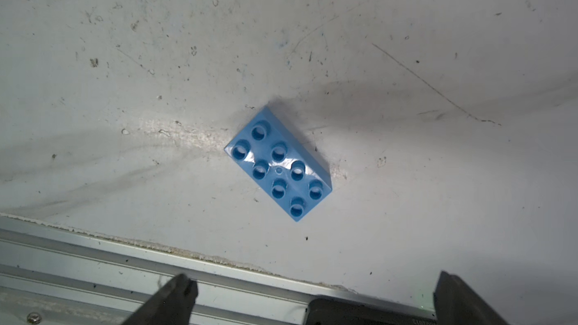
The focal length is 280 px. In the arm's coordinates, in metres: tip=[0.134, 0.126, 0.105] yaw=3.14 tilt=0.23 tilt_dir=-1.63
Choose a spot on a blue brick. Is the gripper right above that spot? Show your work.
Blue brick: pixel (266, 150)
Spot straight below the gripper: (318, 194)
Error right in the picture ≈ -0.031 m
Error up in the picture ≈ 0.024 m
Picture right, in the arm's axes = (cos(yaw), sin(yaw)) = (cos(3.14), sin(3.14)) = (-1.000, 0.002)
Picture up, in the arm's axes = (-sin(yaw), cos(yaw)) = (-0.002, -1.000)
Move = error right · picture right + error up · picture up = -0.031 · (-1.000, 0.002) + 0.024 · (-0.002, -1.000) = (0.031, -0.024) m
Goal = tip + move = (0.134, 0.126) + (0.031, -0.024) = (0.165, 0.102) m
Distance to move = √(0.031² + (-0.024)²) = 0.039 m
Lined up (within 0.02 m)? 0.039 ≥ 0.02, so no
